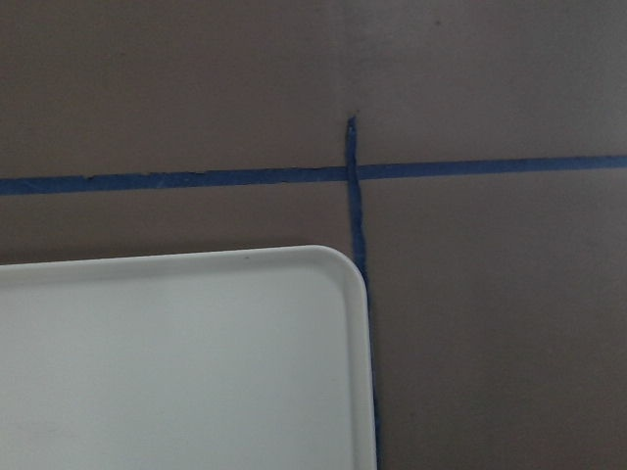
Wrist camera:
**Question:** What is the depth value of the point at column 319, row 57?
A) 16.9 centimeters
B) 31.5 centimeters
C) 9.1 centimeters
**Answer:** B)

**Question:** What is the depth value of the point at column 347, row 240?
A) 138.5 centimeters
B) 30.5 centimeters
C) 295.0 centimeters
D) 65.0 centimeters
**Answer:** B)

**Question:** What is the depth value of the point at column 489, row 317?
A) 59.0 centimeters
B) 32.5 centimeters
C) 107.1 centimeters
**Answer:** B)

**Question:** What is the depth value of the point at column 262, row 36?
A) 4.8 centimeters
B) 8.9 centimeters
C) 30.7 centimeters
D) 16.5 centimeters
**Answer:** C)

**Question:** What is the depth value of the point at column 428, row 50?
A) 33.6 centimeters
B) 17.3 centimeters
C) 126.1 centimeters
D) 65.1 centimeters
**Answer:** A)

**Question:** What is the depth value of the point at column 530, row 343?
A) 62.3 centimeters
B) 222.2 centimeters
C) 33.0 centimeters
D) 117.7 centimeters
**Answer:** C)

